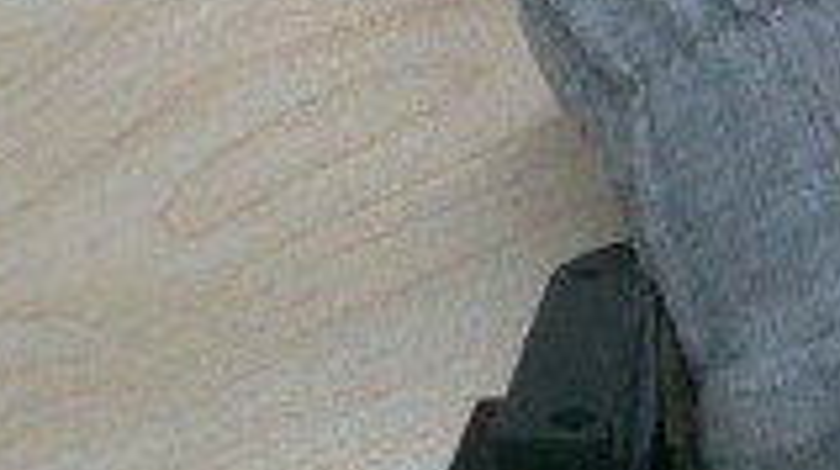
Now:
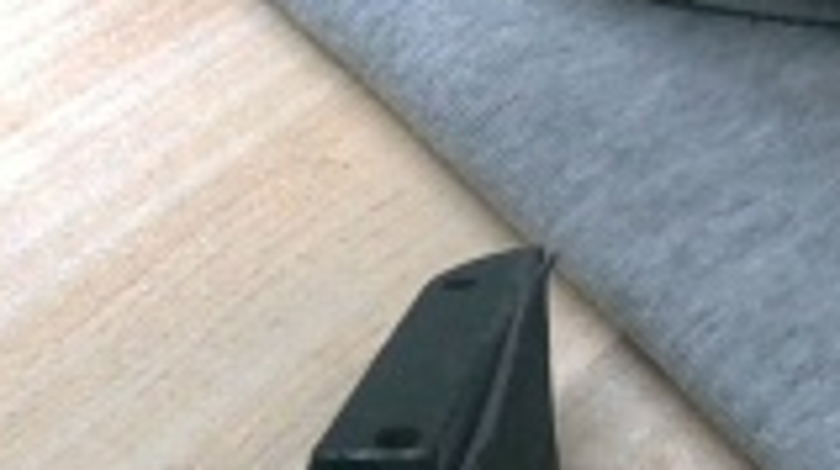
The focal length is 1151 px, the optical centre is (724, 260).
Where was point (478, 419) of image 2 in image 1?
on the gripper
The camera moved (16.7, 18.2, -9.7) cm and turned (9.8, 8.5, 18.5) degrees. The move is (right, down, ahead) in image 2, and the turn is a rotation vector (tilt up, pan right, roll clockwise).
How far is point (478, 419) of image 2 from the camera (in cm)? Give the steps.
In image 1: it moves with the camera, so can't triangulate
Depth by eye ≈ 7.4 cm
